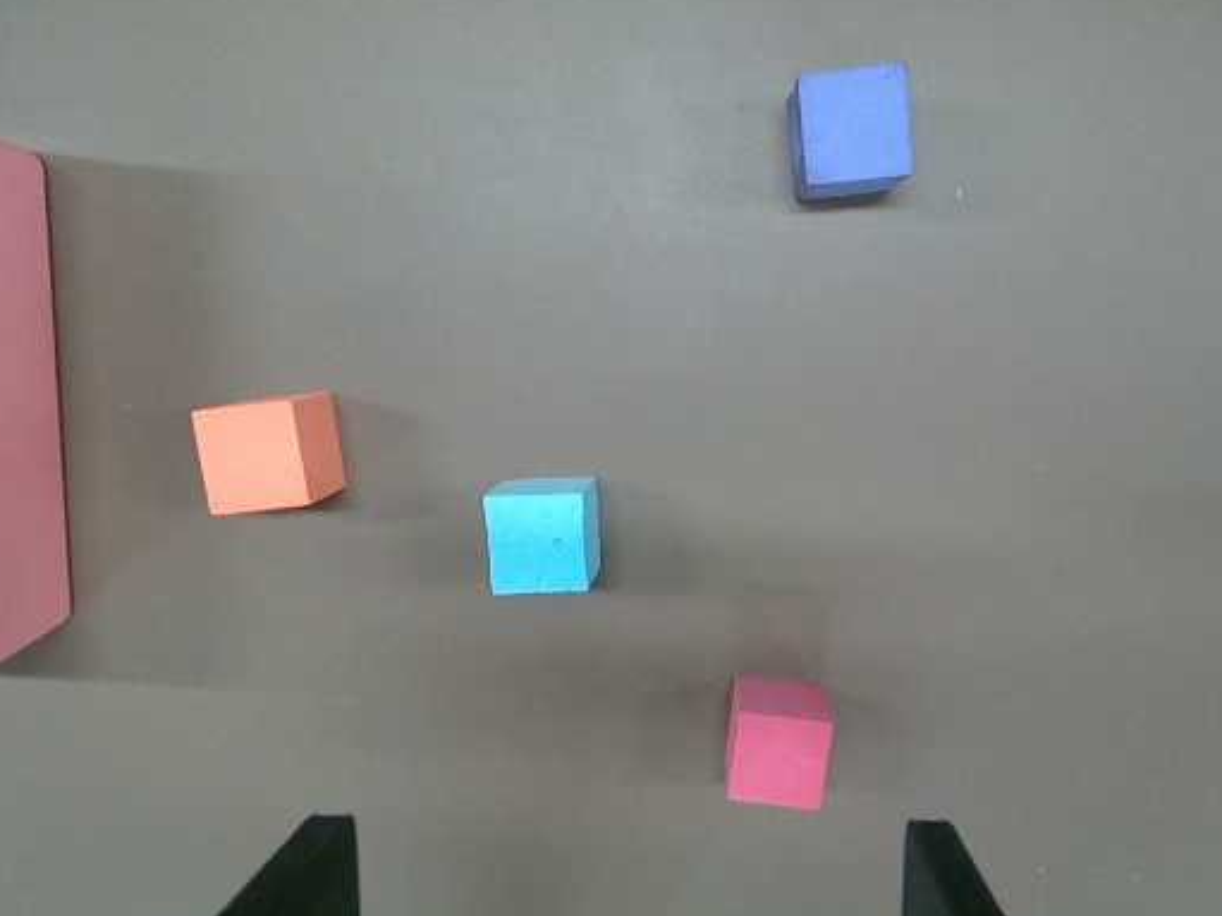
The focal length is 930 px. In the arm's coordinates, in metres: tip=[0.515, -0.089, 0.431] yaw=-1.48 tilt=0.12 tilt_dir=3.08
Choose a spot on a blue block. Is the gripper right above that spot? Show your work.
Blue block: at (847, 115)
Going straight down, the gripper lands at: (689, 447)
Error right in the picture ≈ 0.091 m
Error up in the picture ≈ 0.190 m
Picture right, in the arm's axes = (cos(yaw), sin(yaw)) = (cos(-1.48), sin(-1.48)) = (0.091, -0.996)
Picture up, in the arm's axes = (-sin(yaw), cos(yaw)) = (0.996, 0.091)
Move = error right · picture right + error up · picture up = 0.091 · (0.091, -0.996) + 0.190 · (0.996, 0.091) = (0.198, -0.073) m
Target = tip + move = (0.515, -0.089) + (0.198, -0.073) = (0.713, -0.162) m
Distance to move = √(0.198² + (-0.073)²) = 0.211 m
Lined up (within 0.02 m)? 0.211 ≥ 0.02, so no
